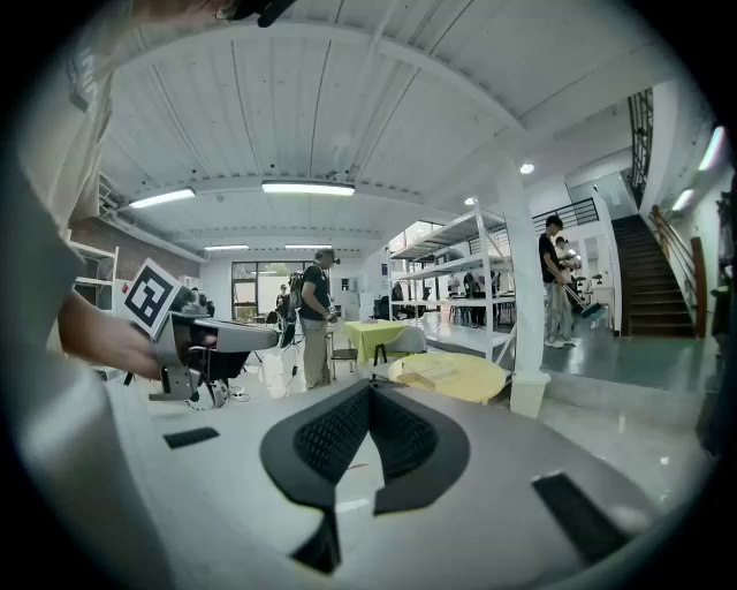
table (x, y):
<454, 375>
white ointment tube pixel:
not in the image
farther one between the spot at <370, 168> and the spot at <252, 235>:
the spot at <252, 235>
